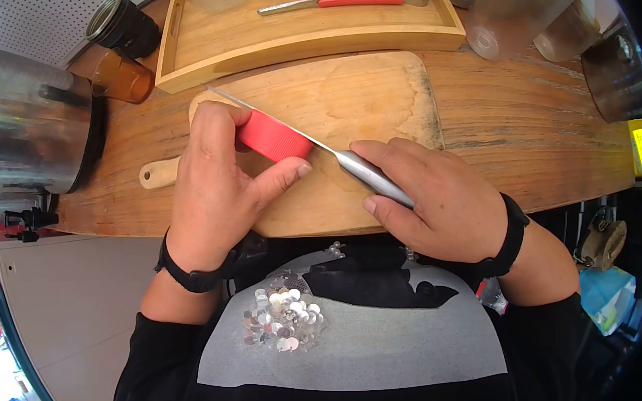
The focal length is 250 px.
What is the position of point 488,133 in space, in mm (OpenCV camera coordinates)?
(198, -73, 228)

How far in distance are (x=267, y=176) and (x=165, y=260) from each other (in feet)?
0.396

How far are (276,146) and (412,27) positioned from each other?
19.1cm

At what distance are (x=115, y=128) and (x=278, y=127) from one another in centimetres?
31.8

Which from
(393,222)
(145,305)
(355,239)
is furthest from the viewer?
(355,239)

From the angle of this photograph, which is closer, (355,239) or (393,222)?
(393,222)

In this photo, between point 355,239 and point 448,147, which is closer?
point 448,147

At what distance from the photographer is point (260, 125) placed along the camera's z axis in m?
0.181

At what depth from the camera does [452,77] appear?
0.755 ft

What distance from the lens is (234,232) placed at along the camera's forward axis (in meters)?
0.175

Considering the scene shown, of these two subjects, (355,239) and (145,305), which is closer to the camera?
(145,305)

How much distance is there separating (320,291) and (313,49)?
243mm

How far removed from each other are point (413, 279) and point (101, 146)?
0.491m

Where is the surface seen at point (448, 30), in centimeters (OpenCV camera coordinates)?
(14.6, -17.8, 19.1)

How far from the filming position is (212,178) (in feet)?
0.511

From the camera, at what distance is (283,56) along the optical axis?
0.770 ft

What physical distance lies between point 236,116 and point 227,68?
12.2 cm

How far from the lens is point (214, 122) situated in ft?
0.489

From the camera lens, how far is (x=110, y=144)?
285mm

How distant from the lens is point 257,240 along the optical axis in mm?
227

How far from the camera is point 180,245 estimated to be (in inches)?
6.76

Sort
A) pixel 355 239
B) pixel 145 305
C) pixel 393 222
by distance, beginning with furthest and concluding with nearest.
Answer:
pixel 355 239, pixel 145 305, pixel 393 222

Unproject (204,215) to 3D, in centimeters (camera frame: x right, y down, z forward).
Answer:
(-8.3, 1.1, 16.2)
